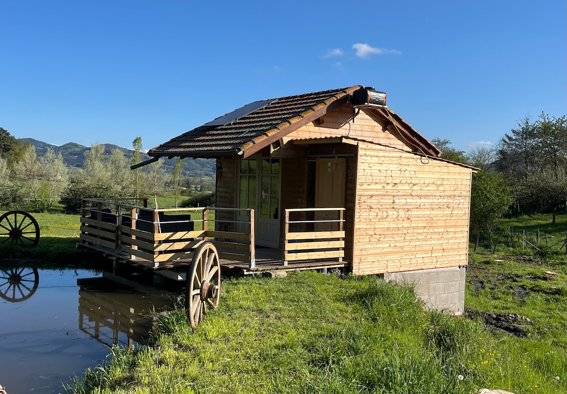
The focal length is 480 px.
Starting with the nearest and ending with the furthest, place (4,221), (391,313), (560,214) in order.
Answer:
(391,313) < (4,221) < (560,214)

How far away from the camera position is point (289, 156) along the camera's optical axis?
41.3 ft

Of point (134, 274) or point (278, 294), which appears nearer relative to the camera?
point (278, 294)

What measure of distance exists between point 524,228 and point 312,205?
18136 millimetres

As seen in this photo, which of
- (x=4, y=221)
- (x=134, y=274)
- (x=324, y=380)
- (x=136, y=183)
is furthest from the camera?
(x=136, y=183)

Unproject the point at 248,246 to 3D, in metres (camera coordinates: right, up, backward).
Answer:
(-0.74, -1.06, -10.20)

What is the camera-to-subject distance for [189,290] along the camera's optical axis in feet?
22.4

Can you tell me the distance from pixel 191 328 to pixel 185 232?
13.5ft

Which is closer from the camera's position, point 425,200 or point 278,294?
point 278,294

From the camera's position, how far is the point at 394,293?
8781 mm

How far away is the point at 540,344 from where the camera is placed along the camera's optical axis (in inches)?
382

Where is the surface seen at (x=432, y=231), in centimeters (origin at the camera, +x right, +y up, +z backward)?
(383, -88, -1235)

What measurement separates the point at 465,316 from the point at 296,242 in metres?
4.73

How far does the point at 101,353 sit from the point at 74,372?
82cm

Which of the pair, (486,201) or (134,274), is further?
(486,201)

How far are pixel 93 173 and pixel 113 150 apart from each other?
891cm

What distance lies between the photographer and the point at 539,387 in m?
6.53

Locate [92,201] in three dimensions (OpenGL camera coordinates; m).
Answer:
(-5.41, -0.12, -13.58)

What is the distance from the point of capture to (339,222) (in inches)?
438

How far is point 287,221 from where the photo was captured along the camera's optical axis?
1016 centimetres

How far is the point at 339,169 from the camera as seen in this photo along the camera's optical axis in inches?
447

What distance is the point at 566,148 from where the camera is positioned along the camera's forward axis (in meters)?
33.8

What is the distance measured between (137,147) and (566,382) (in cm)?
3039
